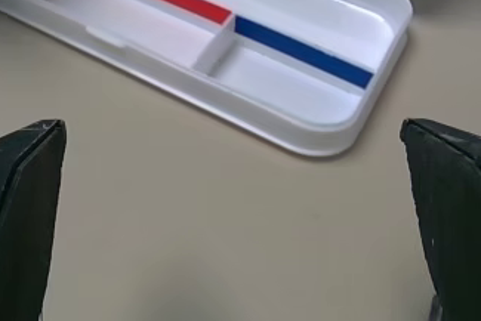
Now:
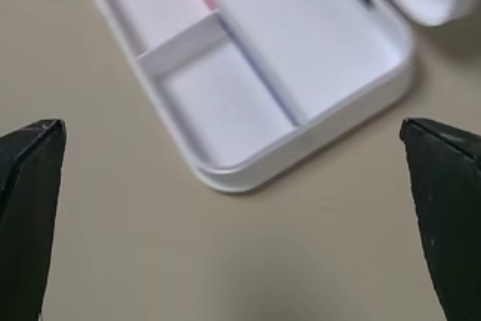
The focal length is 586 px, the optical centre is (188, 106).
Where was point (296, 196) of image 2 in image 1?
out of view
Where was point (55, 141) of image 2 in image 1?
on the gripper
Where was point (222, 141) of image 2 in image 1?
out of view
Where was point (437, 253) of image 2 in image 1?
on the gripper
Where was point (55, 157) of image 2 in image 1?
on the gripper
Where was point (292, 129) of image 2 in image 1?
hidden
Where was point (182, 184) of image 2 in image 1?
out of view
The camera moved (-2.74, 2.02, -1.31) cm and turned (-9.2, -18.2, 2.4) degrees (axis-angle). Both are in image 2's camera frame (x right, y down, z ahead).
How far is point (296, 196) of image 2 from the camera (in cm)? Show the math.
Same point in image 1: out of view, so can't triangulate
Depth ≈ 19.1 cm
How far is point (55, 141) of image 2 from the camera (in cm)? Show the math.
Same point in image 1: it moves with the camera, so can't triangulate
Depth ≈ 11.6 cm
